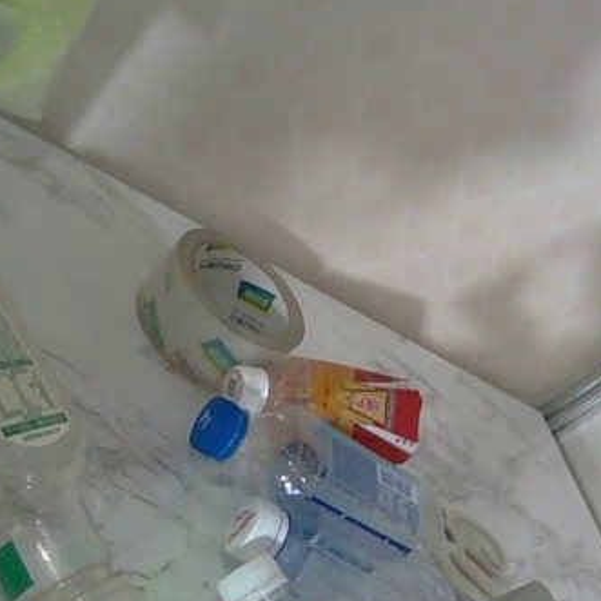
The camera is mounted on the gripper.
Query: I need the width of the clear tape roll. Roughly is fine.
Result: 9 centimeters
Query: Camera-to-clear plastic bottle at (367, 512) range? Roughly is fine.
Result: 39 centimeters
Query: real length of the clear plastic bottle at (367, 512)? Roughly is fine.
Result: 16 centimeters
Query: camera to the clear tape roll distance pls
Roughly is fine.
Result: 42 centimeters
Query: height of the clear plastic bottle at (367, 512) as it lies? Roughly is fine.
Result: 6 centimeters
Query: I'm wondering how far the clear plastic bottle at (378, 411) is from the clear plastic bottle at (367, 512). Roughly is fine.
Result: 8 centimeters
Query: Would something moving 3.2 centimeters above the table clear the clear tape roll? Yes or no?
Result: No
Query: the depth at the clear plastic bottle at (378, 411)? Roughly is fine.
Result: 45 centimeters
